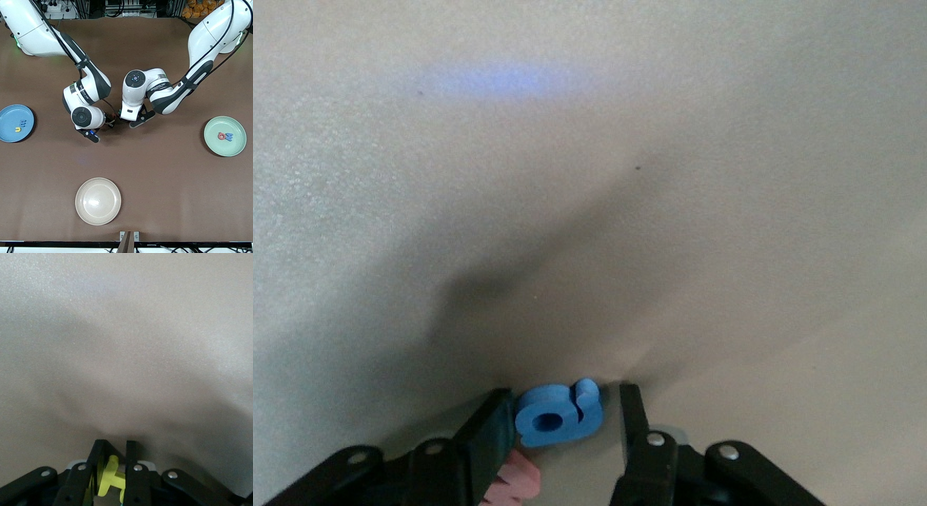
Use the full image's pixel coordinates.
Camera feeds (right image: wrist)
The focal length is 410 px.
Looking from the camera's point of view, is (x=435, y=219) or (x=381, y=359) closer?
(x=435, y=219)

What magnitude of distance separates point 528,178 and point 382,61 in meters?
0.04

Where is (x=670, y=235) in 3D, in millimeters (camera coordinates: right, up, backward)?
(25, 6, -129)

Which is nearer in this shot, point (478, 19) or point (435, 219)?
point (478, 19)

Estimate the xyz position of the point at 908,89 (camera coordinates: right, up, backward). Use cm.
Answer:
(9.1, 4.8, -11.6)

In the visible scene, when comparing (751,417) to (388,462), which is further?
(751,417)

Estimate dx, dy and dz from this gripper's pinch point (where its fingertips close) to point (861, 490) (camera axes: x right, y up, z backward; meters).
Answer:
(0.151, -0.063, -0.047)

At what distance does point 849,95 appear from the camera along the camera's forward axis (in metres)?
0.12

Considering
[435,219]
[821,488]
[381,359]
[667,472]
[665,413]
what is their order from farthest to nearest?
[821,488], [665,413], [381,359], [435,219], [667,472]

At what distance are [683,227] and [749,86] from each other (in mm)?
44

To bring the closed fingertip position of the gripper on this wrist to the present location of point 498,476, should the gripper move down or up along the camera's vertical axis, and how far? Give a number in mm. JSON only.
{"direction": "down", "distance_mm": 31}

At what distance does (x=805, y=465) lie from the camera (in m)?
0.20

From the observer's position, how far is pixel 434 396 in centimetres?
14.9

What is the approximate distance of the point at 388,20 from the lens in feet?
0.31

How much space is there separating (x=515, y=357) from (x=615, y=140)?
82 mm

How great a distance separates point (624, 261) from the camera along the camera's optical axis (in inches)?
5.19

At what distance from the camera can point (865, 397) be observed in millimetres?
177

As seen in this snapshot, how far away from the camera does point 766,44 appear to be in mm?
107

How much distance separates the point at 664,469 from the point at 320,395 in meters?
0.12

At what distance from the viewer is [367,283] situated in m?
0.12

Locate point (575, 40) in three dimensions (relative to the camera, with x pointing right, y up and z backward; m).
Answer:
(-0.004, 0.054, -0.101)

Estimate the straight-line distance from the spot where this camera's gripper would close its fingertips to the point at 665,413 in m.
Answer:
0.04

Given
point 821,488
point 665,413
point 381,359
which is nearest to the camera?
point 381,359

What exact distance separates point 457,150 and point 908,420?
0.23m

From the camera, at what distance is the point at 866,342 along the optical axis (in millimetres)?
162

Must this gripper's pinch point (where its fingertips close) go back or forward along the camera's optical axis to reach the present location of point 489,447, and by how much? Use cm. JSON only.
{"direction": "back", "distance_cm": 3.8}
